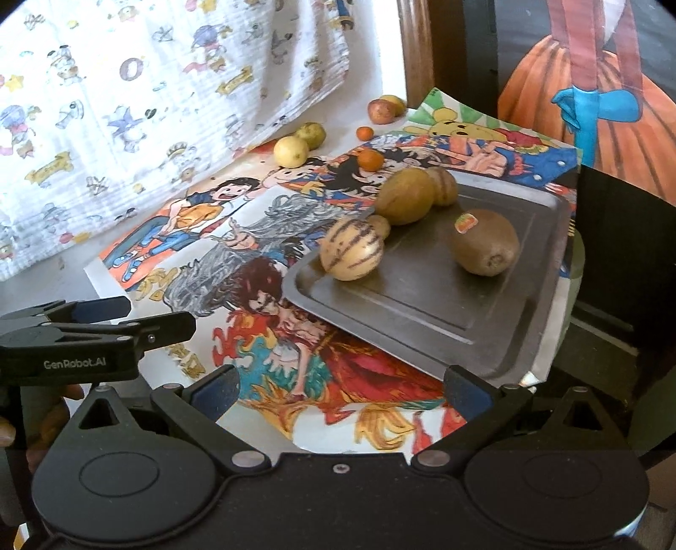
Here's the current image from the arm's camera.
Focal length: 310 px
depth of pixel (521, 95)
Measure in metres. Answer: 0.632 metres
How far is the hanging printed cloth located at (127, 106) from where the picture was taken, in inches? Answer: 11.6 inches
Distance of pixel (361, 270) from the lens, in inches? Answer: 9.8 inches
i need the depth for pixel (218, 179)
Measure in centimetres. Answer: 47.7 centimetres
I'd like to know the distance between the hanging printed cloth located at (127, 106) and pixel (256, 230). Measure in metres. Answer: 0.266 metres
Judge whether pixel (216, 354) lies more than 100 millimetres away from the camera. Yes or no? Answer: yes
